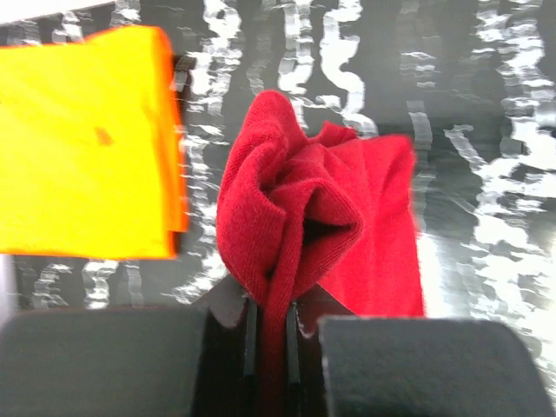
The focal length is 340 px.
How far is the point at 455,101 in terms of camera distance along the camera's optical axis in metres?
0.273

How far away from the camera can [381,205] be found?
0.249 meters

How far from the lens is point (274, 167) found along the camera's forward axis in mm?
100

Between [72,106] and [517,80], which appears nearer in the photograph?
[517,80]

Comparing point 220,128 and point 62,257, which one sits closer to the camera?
point 220,128

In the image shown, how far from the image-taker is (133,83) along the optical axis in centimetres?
30.1

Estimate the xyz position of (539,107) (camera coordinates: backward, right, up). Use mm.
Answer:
(-261, 202, 81)

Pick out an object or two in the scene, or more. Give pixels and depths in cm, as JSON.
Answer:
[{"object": "bright square", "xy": [82, 143], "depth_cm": 31.8}, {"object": "red cloth", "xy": [317, 226], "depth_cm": 10.1}]

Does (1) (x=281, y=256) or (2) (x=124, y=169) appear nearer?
(1) (x=281, y=256)

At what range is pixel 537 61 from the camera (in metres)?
0.259

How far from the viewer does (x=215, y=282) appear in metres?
0.327

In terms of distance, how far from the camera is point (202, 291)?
0.330 metres

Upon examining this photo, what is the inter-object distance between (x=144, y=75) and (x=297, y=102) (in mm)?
137

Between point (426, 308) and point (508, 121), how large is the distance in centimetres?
16.6

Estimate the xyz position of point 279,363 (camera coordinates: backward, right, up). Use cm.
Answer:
(-7.9, 0.0, -3.6)

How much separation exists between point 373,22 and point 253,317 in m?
0.284

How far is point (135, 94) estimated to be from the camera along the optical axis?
11.91 inches

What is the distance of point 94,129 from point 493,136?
34.8 cm
